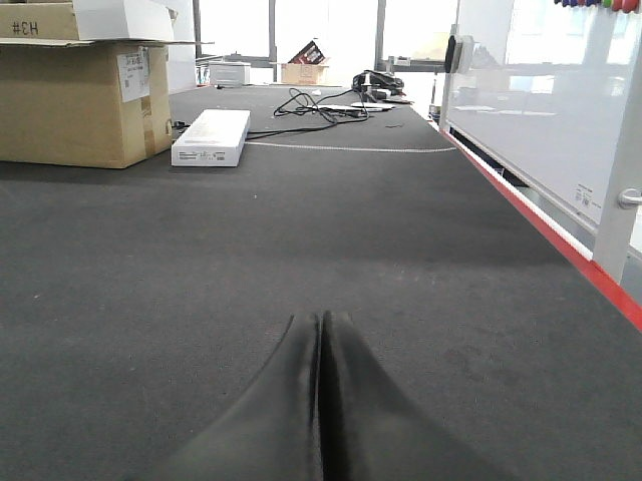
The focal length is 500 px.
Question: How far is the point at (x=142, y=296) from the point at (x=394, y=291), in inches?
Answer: Close to 10.6 in.

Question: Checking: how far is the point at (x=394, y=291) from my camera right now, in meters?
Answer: 0.550 m or so.

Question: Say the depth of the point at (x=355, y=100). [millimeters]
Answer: The depth is 2436 mm.

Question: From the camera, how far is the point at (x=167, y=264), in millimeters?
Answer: Roughly 599 mm.

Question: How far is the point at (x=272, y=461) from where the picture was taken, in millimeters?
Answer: Its depth is about 61 mm.

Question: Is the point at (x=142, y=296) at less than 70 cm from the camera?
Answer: Yes.

